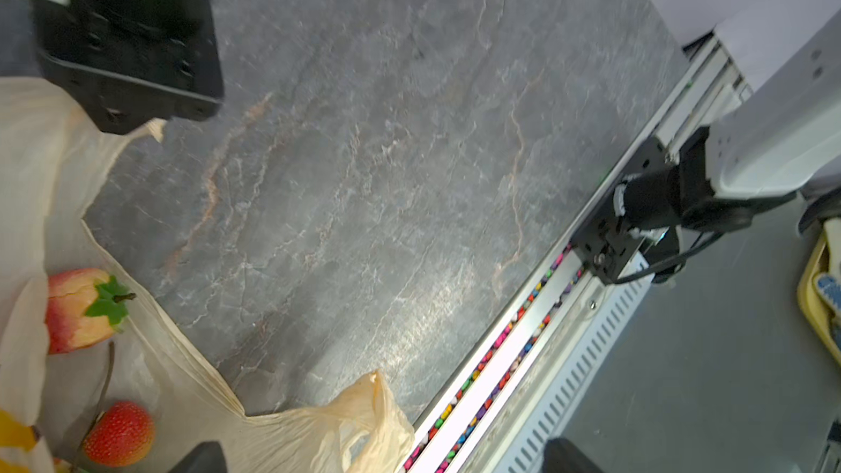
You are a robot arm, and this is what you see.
Input: I want a half-size crop that excludes the red strawberry @ 118,442. Which half do I discard, left or right?
Output: left
Input: Which way should the red strawberry @ 118,442 slide to reach the farther side edge of the photo, right or left?
Output: right
